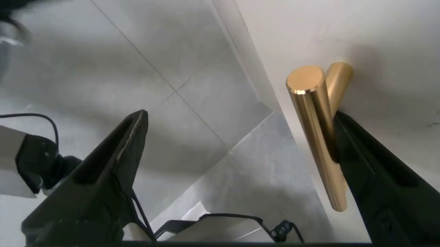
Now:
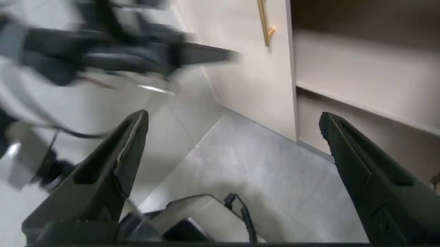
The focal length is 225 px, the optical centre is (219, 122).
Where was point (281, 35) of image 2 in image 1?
out of view
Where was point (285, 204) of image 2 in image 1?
out of view
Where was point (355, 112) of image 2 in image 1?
out of view
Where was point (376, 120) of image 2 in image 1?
out of view
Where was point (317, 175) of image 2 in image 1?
out of view
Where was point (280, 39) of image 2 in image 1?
out of view
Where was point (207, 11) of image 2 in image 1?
out of view
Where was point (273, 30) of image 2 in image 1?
out of view
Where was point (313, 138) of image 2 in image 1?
out of view
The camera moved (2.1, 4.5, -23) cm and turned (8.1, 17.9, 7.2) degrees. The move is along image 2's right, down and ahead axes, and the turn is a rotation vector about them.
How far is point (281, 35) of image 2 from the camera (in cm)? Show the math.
Same point in image 1: out of view, so can't triangulate
Depth ≈ 53.2 cm
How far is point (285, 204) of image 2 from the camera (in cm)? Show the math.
Same point in image 1: out of view, so can't triangulate
Depth ≈ 86.4 cm
